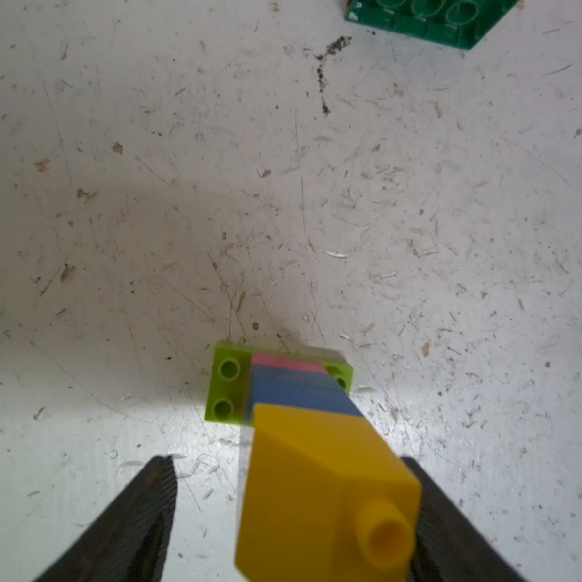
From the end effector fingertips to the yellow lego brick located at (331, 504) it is 3.9 cm.
